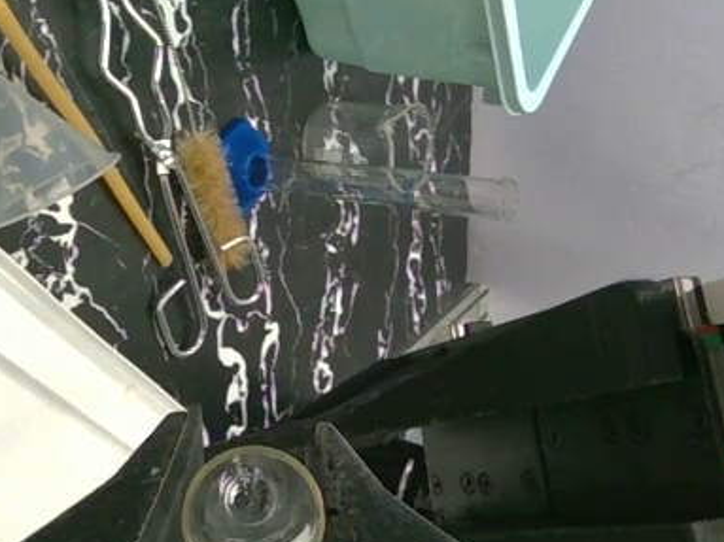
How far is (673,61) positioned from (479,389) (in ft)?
2.015

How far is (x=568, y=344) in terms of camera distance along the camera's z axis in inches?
7.31

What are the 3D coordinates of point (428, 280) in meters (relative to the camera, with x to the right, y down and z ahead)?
(0.058, 0.010, 0.764)

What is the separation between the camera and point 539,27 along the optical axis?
510 millimetres

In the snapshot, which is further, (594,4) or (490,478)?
(594,4)

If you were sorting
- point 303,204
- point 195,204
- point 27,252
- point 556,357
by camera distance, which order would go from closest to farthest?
point 556,357
point 27,252
point 195,204
point 303,204

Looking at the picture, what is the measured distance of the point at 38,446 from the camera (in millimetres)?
373

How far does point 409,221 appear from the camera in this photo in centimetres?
70.7

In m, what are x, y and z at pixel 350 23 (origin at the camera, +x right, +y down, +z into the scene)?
(-0.008, -0.143, 0.486)

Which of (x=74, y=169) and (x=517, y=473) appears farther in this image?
(x=74, y=169)

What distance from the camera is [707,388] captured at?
0.178 metres

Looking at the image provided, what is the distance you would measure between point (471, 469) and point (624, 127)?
607mm

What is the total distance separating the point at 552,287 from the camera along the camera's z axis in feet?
2.788

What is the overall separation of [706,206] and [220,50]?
48.8cm

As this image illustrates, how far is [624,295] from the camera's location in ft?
0.591

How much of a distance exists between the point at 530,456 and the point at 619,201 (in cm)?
62.1

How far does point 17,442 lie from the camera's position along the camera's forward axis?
1.185 feet

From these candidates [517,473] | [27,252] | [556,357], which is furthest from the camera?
[27,252]

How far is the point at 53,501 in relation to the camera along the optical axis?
388 mm

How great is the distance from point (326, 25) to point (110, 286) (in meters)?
0.209

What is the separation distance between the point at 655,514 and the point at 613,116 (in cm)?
63.0

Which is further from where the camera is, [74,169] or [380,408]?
[74,169]

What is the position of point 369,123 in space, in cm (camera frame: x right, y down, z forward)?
(0.3, -10.0, 57.1)
